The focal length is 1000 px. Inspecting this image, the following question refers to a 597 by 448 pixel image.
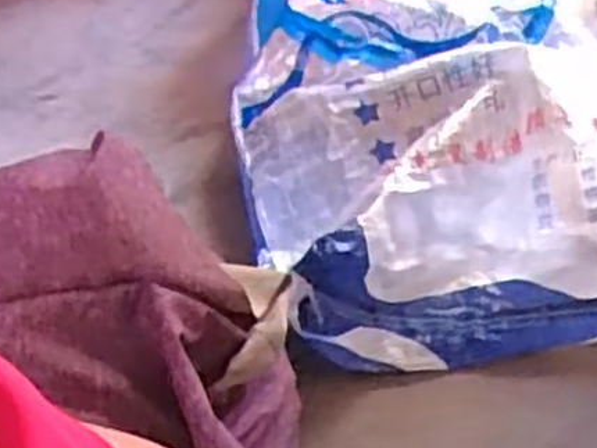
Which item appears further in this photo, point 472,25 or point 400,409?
point 472,25

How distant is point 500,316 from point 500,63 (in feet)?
1.084

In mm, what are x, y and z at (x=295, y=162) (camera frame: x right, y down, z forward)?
(-4, -70, 1143)

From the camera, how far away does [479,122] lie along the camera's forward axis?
1.121 m

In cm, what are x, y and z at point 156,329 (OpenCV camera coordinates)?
(-10.6, 7.8, 75.3)

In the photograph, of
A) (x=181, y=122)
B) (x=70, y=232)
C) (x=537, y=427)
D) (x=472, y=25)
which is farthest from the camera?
(x=181, y=122)

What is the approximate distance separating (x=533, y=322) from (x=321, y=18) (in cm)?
49.2

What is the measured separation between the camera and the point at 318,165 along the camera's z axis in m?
1.121

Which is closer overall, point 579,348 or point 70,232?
point 70,232

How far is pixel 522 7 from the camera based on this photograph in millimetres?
1319

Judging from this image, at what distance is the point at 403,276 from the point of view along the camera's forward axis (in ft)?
3.469

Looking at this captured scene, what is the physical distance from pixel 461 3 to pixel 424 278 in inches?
16.43

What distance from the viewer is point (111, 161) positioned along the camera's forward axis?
2.654ft

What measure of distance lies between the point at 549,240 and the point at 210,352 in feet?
1.502

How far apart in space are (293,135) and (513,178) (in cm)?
26.2

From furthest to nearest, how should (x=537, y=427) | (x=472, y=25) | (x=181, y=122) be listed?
(x=181, y=122), (x=472, y=25), (x=537, y=427)

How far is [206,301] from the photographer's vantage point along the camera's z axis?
79.7 centimetres

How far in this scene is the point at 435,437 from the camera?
957mm

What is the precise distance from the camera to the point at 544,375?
1.007 metres

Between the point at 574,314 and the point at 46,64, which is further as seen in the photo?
the point at 46,64

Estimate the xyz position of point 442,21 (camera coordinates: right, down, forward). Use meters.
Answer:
(0.179, -0.252, 1.237)

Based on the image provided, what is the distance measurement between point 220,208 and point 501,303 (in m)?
0.430

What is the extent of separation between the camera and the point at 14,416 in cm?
29.6
